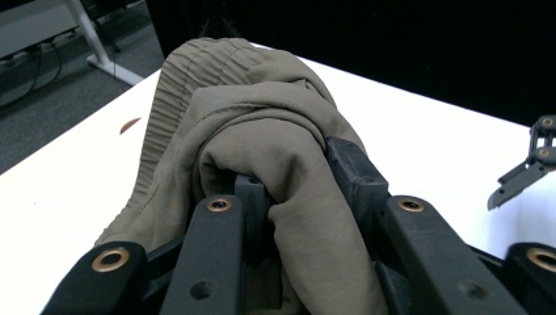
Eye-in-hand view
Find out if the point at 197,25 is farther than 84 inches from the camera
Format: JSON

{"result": false}

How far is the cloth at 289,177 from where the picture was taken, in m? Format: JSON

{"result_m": 0.084}

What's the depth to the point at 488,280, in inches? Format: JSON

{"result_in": 2.0}

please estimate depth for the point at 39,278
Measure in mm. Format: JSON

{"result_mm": 248}

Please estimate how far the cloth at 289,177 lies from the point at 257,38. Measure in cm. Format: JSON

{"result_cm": 133.1}

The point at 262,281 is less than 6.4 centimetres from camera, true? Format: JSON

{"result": false}

